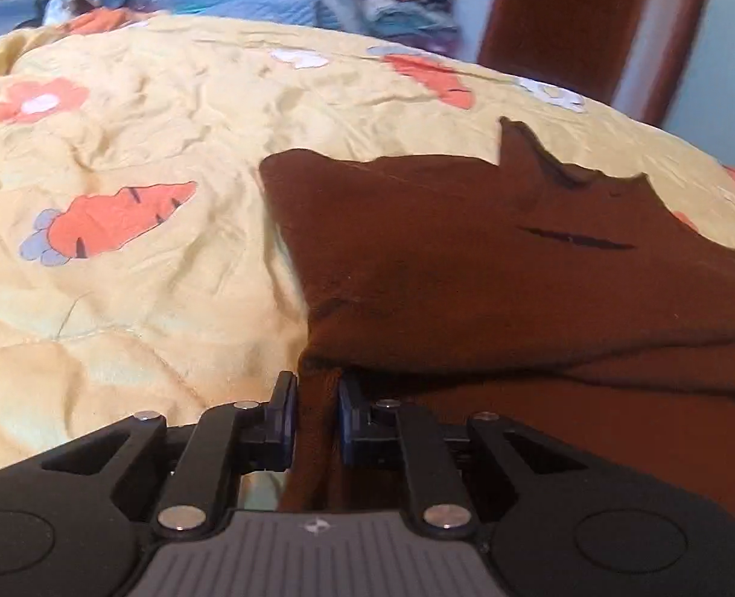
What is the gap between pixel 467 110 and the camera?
0.389 meters

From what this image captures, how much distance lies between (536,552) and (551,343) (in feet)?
0.434

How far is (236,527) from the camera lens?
0.058 meters

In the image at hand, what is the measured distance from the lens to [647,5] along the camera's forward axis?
1736 millimetres

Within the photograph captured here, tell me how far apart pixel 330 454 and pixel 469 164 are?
8.70 inches

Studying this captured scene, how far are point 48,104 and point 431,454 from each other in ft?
1.209

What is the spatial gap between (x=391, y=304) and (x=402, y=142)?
18.5 cm

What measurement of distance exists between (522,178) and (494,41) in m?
2.185

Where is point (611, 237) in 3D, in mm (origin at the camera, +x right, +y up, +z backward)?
(158, 37, -259)

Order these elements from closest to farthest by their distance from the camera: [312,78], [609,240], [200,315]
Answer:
[200,315] < [609,240] < [312,78]

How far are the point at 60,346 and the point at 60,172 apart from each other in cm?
13.2

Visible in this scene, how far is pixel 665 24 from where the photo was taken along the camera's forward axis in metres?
1.651

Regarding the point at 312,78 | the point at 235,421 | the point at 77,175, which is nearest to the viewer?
the point at 235,421

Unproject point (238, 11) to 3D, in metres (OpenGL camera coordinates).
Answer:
(-0.203, 0.478, -0.619)

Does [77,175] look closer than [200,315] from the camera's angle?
No

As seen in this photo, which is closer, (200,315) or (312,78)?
(200,315)

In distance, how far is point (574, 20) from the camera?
6.166 feet

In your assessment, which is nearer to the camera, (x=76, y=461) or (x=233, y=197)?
(x=76, y=461)

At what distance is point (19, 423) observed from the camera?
0.117m

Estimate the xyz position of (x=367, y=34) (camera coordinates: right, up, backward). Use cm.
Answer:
(2.6, 108.0, -162.8)

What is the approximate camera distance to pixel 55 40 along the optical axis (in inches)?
14.27

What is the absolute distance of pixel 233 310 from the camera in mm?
174

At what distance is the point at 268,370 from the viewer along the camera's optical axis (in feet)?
0.521
